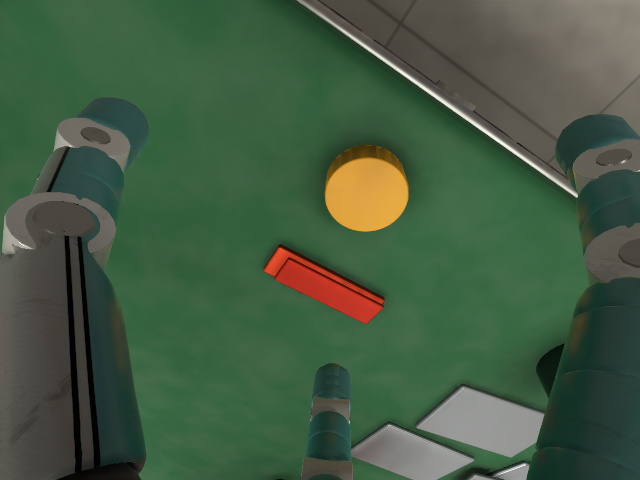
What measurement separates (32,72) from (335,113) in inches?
7.33

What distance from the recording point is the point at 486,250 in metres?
0.267

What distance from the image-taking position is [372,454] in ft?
1.451

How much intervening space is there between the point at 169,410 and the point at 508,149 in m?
0.452

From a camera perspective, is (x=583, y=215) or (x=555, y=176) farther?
(x=555, y=176)

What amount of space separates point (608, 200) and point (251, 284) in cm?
26.2

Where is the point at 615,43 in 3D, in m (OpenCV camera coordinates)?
(0.739, -0.492, 0.901)

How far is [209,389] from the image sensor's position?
40.0cm

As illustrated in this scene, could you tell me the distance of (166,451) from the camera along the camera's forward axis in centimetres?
49.4

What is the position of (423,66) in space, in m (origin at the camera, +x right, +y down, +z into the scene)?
(0.277, -0.464, 0.963)

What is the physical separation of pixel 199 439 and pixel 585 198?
516 millimetres

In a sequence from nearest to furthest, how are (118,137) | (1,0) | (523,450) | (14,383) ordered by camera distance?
(14,383)
(118,137)
(1,0)
(523,450)

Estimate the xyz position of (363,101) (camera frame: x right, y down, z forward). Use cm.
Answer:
(2.6, -8.2, 21.4)

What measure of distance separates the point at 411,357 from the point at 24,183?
1.147 feet

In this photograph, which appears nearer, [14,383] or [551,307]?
[14,383]

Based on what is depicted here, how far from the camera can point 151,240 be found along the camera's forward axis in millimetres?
286

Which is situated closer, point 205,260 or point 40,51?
point 40,51

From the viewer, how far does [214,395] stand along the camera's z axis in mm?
406

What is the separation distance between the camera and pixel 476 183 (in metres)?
0.238

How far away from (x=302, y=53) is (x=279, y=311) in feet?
0.682

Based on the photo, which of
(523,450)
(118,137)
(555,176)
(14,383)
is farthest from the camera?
(523,450)

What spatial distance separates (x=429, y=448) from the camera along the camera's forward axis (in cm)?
42.4

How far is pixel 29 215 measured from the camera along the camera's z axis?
0.217 ft
